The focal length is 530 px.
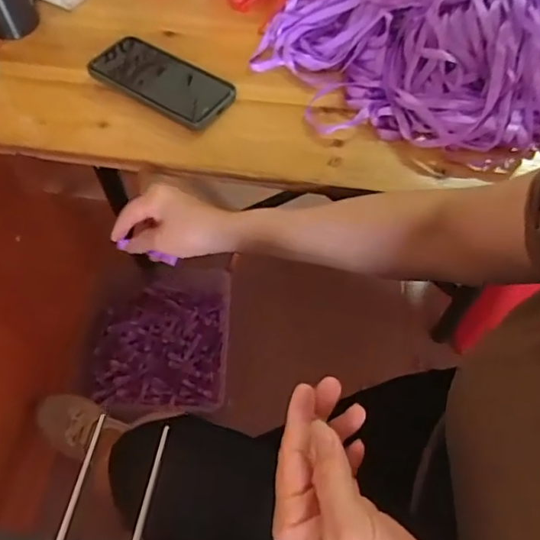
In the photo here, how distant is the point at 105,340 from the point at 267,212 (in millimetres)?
727

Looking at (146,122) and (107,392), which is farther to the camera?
(107,392)

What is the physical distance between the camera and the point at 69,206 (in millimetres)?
1077

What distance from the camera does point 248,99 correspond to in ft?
1.898

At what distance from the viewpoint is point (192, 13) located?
0.659 m

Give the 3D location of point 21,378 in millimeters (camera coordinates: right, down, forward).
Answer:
(-483, 208, 1036)

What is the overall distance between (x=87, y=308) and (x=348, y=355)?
0.609 m

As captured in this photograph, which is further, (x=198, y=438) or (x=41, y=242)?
(x=41, y=242)

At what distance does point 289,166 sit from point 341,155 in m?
0.057

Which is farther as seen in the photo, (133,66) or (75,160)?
(133,66)

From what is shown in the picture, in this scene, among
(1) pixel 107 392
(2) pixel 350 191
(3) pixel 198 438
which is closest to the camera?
(2) pixel 350 191

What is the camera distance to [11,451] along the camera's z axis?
3.336ft

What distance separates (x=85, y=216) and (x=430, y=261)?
2.717 ft

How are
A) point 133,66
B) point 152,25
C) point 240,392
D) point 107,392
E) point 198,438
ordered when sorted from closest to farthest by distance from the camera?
point 198,438 < point 152,25 < point 133,66 < point 107,392 < point 240,392

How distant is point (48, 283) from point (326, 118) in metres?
0.692

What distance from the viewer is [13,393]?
3.383 feet

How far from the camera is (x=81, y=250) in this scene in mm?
1063

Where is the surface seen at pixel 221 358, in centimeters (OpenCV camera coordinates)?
(-10.2, 18.4, 113.0)

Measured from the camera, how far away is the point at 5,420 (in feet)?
3.349

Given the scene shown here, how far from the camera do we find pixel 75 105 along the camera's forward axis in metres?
0.584

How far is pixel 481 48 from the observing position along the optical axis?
529 millimetres

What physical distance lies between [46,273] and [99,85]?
1.686 feet

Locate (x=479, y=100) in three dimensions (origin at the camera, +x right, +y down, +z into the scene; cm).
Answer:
(21.3, -17.3, 52.9)
